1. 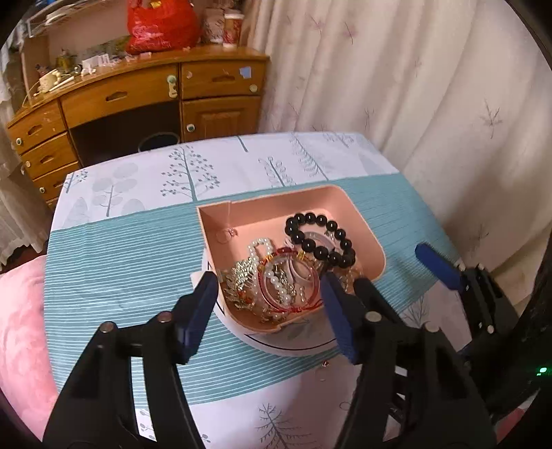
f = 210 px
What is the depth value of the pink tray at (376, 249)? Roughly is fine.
23 centimetres

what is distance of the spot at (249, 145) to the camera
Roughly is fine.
37 centimetres

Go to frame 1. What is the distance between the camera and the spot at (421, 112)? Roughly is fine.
35 centimetres

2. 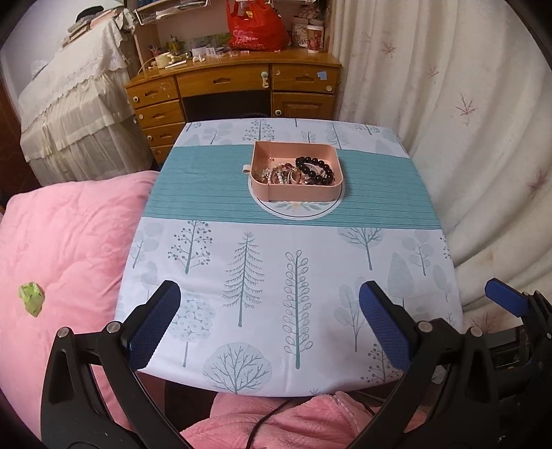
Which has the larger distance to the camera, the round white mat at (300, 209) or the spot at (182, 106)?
the spot at (182, 106)

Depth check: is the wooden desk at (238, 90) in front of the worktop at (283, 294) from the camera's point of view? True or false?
false

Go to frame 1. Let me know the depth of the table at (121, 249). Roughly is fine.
21 centimetres

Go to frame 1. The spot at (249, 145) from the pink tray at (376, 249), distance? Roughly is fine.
28 centimetres

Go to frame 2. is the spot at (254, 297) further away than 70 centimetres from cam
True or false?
false

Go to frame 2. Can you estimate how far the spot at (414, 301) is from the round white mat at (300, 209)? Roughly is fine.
29 centimetres

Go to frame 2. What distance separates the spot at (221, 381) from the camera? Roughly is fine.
25 centimetres

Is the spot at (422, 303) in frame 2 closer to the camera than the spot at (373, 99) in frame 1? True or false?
true

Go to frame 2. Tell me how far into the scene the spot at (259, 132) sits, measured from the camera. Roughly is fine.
57 centimetres

